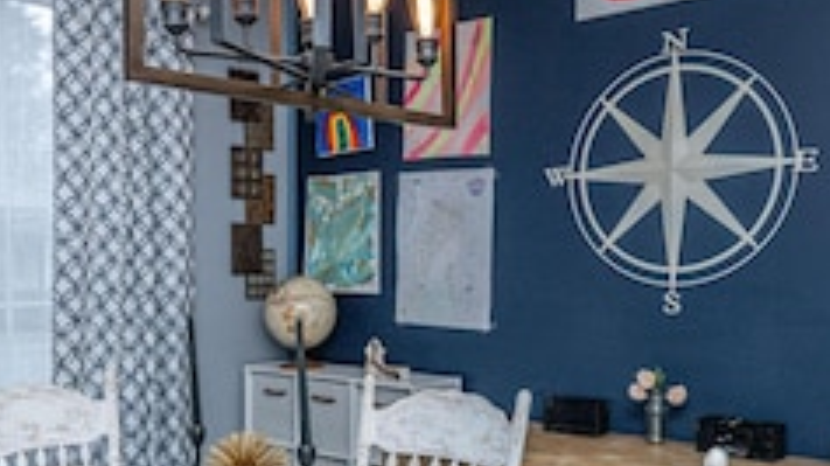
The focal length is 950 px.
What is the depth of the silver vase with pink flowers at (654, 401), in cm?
301.8
